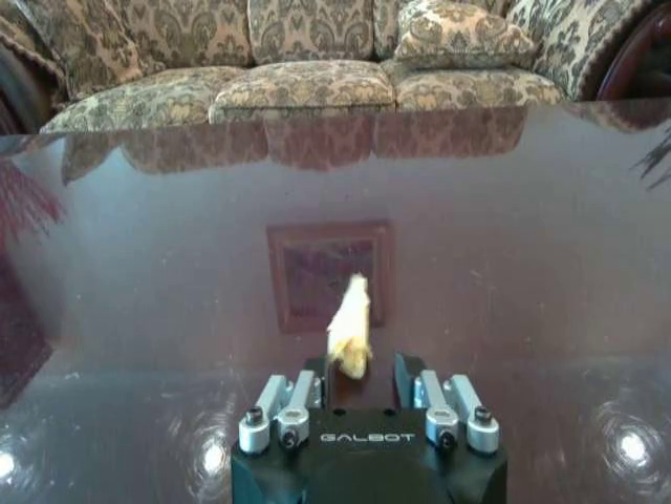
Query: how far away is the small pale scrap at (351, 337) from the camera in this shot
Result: 22.1cm.
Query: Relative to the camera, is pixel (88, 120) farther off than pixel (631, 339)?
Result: Yep.
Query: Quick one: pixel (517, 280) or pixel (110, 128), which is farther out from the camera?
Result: Pixel (110, 128).
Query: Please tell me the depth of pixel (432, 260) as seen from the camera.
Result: 30.6cm.
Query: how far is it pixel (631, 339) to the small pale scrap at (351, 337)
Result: 19.2cm.
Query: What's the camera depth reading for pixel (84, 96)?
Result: 110.6cm.
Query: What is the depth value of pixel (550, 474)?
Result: 17.1cm.
